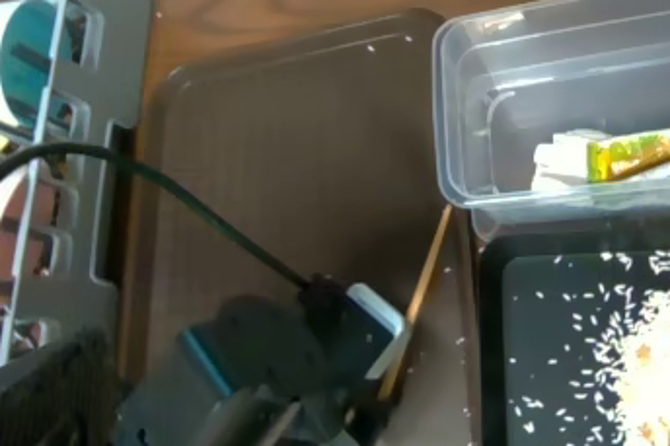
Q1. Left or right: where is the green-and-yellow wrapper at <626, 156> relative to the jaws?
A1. Right.

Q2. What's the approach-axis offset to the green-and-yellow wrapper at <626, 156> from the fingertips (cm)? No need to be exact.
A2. 32 cm.

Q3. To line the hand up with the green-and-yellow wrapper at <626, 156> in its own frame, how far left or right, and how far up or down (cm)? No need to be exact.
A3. Right: 14 cm, then down: 11 cm.

